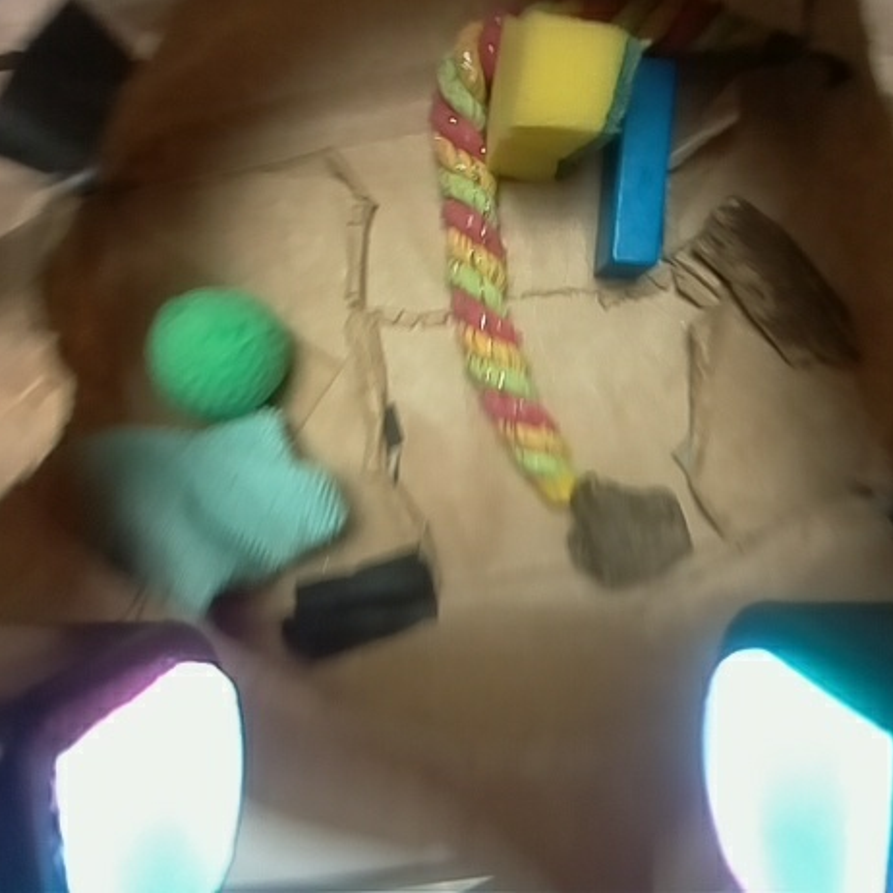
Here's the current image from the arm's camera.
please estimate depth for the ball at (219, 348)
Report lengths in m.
about 0.189m
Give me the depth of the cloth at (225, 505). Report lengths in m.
about 0.193m
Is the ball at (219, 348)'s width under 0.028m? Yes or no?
no
